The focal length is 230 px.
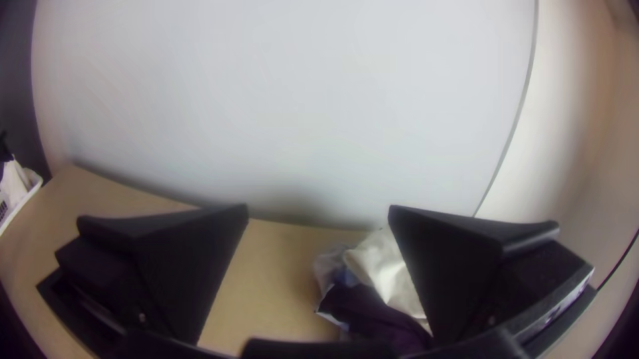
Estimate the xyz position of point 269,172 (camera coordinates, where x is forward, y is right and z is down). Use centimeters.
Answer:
(58.2, -13.2, 5.2)

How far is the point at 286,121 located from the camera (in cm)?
52.1

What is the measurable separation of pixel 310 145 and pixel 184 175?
0.389 metres

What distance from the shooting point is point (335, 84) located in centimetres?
48.2

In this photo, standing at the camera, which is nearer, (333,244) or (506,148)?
(333,244)

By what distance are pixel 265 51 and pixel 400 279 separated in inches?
19.10

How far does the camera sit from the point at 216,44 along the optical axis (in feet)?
1.429

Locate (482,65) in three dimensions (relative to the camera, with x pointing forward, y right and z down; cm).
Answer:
(44.0, 41.3, -22.1)

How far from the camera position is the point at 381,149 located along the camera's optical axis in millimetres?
551

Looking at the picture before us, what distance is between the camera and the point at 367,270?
264 mm

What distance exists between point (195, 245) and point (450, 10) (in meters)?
0.593

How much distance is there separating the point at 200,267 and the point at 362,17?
493 millimetres

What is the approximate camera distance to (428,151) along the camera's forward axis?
0.550 metres

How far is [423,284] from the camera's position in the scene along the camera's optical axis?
7.1 cm

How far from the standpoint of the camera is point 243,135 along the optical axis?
0.536 meters

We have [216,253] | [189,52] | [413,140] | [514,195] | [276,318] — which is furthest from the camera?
[514,195]

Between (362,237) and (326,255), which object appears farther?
(362,237)

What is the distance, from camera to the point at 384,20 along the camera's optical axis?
41.5 centimetres

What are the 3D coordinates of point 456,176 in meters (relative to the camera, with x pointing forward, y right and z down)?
(0.585, 0.402, 0.071)

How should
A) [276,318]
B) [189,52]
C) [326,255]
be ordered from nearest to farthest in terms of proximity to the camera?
[276,318] < [326,255] < [189,52]

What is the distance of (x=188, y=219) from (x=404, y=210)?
0.084 metres

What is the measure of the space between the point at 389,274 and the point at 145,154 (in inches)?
28.20

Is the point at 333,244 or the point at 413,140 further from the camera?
the point at 413,140
